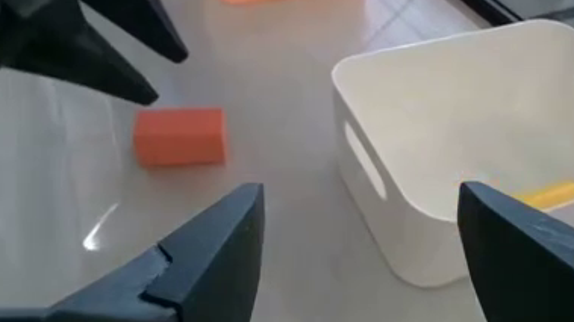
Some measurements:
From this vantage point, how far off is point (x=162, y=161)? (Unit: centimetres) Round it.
It's roughly 35 centimetres from the lens.
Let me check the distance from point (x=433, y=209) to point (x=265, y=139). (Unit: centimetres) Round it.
14 centimetres
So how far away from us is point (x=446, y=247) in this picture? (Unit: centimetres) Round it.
It's roughly 25 centimetres from the lens.
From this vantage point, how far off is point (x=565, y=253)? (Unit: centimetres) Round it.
7 centimetres, roughly.
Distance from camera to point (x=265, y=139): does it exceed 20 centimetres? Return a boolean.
true
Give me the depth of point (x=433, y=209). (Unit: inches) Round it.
It's 13 inches away.
